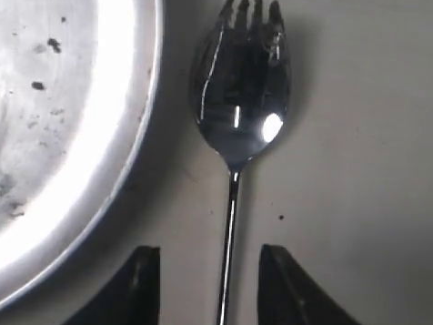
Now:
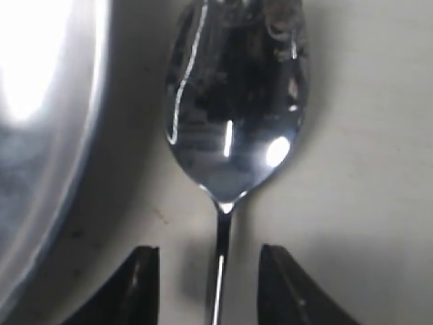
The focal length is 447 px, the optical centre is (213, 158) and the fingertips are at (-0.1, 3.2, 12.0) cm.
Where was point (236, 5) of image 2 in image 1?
[242, 30]
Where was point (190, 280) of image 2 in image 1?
[211, 223]
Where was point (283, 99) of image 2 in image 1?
[273, 92]
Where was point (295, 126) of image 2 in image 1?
[283, 110]
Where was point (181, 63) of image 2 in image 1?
[205, 68]
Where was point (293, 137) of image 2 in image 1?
[282, 118]
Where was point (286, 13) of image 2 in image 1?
[274, 34]
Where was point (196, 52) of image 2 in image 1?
[215, 60]
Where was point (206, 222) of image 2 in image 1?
[222, 180]
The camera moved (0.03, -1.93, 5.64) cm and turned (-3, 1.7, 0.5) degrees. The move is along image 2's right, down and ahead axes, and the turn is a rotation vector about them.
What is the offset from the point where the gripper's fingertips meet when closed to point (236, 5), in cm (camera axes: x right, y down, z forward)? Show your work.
Same point in image 1: (242, 30)
Lens distortion: small
Without the rotation = (242, 30) rotated by (3, -1.7, -0.5) degrees = (228, 4)
Parallax in x = 228 - 236 = -8 px, too small to triangulate
Depth ≈ 10.5 cm
Right of the camera = (x - centre x) × depth / focal length = (236 - 213) × 10.5 / 447 = 0.5 cm
Down from the camera = (y - centre y) × depth / focal length = (5 - 158) × 10.5 / 447 = -3.6 cm
Offset = (right, down, depth) - fingertips = (0.5, -3.6, 10.5) - (-0.1, 3.2, 12.0) = (0.6, -6.8, -1.5) cm
Between the fingers? no
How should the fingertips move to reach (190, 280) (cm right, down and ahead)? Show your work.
Same point in image 1: (211, 223)
Lens distortion: small
Without the rotation = (211, 223) rotated by (3, -1.7, -0.5) degrees = (198, 199)
Parallax in y = 199 - 280 = -81 px
Pixels from centre = 199 - 158 = 41 px
Depth = (focal length × move down - pixels from centre × move ahead) / parallax = (447 × (-1.93) - 41 × 5.64) / (-81) = (-862.71 - 231.24) / (-81) = -1093.95 / (-81) = 13.5 cm
Right of the camera = (x - centre x) × depth / focal length = (190 - 213) × 13.5 / 447 = -0.7 cm
Down from the camera = (y - centre y) × depth / focal length = (280 - 158) × 13.5 / 447 = 3.7 cm
Offset = (right, down, depth) - fingertips = (-0.7, 3.7, 13.5) - (-0.1, 3.2, 12.0) = (-0.6, 0.5, 1.5) cm
Between the fingers? maybe
